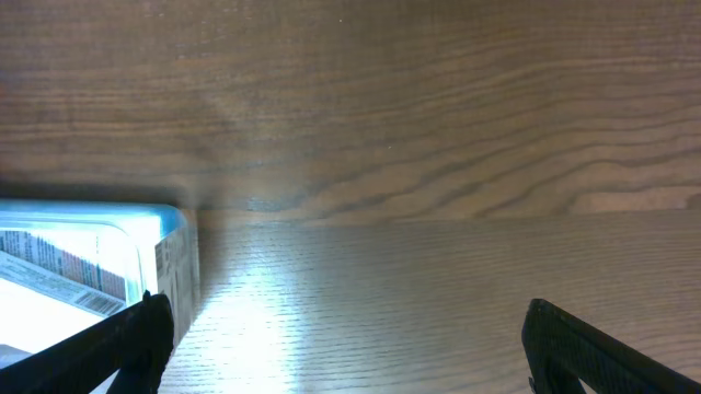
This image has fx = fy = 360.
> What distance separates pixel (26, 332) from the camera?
0.234 m
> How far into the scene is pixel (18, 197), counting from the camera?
0.275 m
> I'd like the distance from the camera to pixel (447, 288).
0.301 m
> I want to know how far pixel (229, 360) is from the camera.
0.305 m
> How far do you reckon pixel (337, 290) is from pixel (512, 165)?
0.175 m
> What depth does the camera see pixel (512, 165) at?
0.285 m
